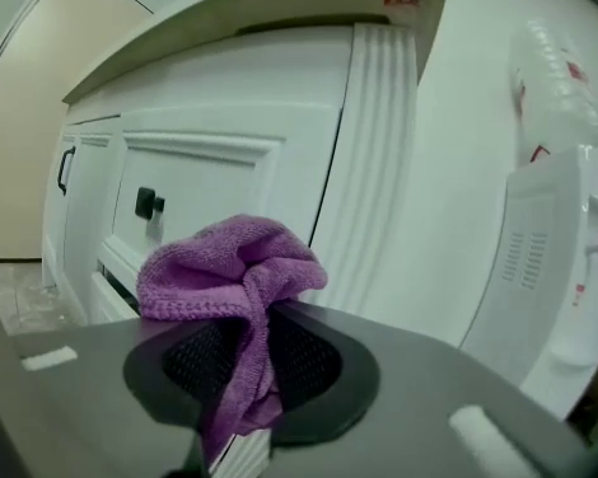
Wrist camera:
1. What's the length of the vector from pixel (292, 205) to pixel (251, 159)? Measure in inches. A rough figure will do. Say it as you would aloud.
two inches
2. Give me the depth of pixel (350, 120). Measure in inches. A rough figure will do. Say it as you would aloud.
four inches
3. Estimate how far from the lens pixel (345, 331) is. Measure in inches. A rough figure will do. Say it as you would aloud.
three inches
4. Pick the nearer of pixel (126, 267) and pixel (234, 27).
pixel (234, 27)
5. How far are pixel (126, 267) and pixel (234, 27) from each other? Measure in inches. A rough figure will do. Say it as you would aloud.
eleven inches
6. Where along the depth axis is pixel (210, 188), counting from the camera? Measure in inches. A rough figure will do. Say it as you would aloud.
six inches
